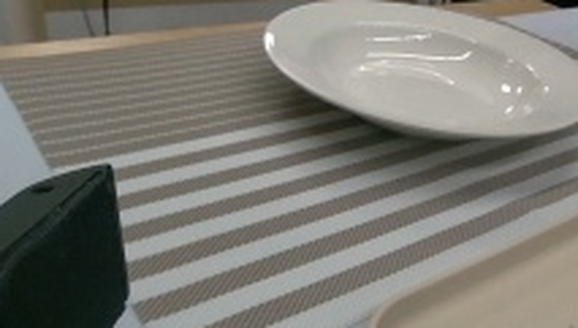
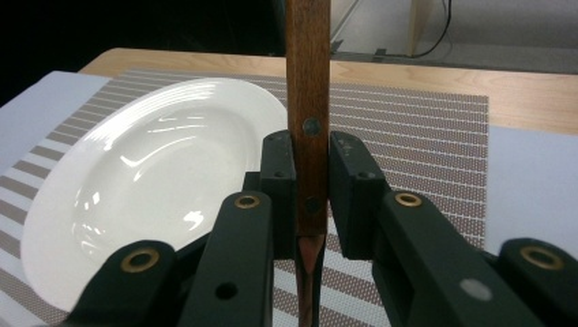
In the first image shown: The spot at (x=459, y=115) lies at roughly 385 mm from the camera.
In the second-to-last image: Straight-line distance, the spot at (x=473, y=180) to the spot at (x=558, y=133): 100 mm.
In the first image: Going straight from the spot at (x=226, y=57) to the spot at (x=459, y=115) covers 171 mm.
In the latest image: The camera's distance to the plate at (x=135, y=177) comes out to 267 mm.
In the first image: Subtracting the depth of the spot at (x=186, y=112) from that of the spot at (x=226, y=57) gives 79 mm.
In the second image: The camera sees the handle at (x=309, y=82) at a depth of 92 mm.
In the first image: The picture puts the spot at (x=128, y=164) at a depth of 305 mm.
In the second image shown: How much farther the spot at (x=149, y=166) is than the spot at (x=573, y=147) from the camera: 68 mm.
